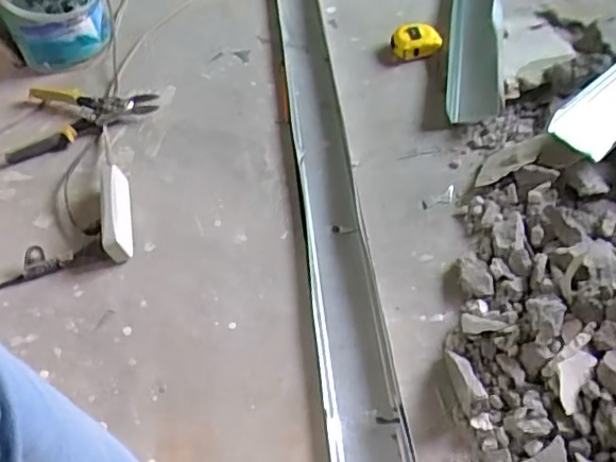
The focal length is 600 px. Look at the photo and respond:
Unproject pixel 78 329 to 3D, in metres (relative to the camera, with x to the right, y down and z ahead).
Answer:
(-0.269, 0.116, 0.698)

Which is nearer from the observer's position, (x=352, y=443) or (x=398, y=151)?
(x=352, y=443)

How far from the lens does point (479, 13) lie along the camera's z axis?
1.064 metres

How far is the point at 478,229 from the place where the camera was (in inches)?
28.91

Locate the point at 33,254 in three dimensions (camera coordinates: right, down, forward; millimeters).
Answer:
(-348, 30, 756)

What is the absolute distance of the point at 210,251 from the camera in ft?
2.478

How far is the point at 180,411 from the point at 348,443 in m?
0.179

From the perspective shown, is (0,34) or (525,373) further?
(0,34)

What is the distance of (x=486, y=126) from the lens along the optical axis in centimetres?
85.1

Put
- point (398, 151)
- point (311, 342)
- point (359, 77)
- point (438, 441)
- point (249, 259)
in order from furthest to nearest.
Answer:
point (359, 77)
point (398, 151)
point (249, 259)
point (311, 342)
point (438, 441)

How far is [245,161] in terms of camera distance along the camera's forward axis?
868 mm

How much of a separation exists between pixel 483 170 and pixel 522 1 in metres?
0.461

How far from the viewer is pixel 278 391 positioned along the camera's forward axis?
62.0 centimetres

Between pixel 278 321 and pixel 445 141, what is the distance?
37.0cm

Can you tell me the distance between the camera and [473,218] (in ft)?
2.445

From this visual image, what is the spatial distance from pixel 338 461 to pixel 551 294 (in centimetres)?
27.8

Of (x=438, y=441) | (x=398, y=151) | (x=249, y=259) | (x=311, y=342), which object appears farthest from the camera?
(x=398, y=151)

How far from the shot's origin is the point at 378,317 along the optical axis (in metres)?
0.674

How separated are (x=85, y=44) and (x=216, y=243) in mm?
520

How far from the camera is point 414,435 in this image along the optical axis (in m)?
0.584

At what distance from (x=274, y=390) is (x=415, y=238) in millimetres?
263

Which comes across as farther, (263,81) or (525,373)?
(263,81)

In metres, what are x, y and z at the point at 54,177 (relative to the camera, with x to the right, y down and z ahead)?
(-0.368, -0.077, 0.865)
